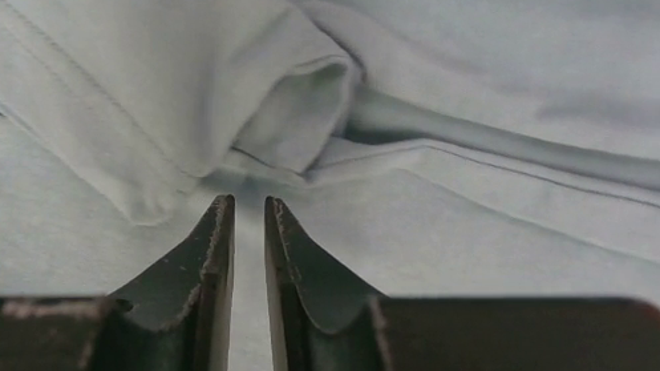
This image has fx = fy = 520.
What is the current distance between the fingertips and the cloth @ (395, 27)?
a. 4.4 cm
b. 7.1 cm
b.
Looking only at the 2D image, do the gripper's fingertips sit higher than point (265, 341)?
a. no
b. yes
b.
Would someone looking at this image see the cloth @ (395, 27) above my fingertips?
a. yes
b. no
a.
